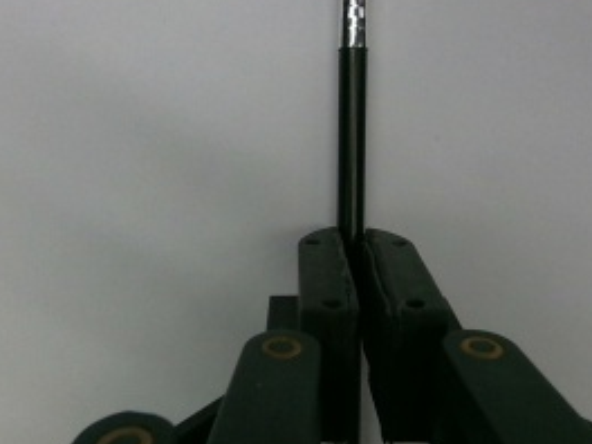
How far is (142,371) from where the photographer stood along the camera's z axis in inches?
4.41

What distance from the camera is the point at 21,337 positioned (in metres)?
0.112

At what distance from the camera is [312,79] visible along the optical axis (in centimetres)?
10.8

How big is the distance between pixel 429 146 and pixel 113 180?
71 millimetres

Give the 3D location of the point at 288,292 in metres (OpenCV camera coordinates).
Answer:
(-0.002, 0.016, 0.111)

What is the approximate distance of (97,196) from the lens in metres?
0.109

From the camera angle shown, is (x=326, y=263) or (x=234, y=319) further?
(x=234, y=319)

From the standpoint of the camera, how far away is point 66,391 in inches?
4.42

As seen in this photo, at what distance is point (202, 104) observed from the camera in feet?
0.354

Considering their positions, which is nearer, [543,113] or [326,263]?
[326,263]

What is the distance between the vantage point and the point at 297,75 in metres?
0.108

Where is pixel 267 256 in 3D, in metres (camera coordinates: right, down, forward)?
(-0.006, 0.008, 0.110)

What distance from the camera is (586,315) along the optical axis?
0.111 meters

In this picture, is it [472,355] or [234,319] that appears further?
[234,319]

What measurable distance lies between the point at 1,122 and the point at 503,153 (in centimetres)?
11.1

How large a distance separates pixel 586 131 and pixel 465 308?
4.8 cm

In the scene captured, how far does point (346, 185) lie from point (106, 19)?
63mm

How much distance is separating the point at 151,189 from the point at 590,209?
9.9 centimetres

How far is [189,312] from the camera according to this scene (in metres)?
0.111

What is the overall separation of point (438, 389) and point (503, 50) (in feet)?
0.252

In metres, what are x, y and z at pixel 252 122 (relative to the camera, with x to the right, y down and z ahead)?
(-0.010, -0.022, 0.108)
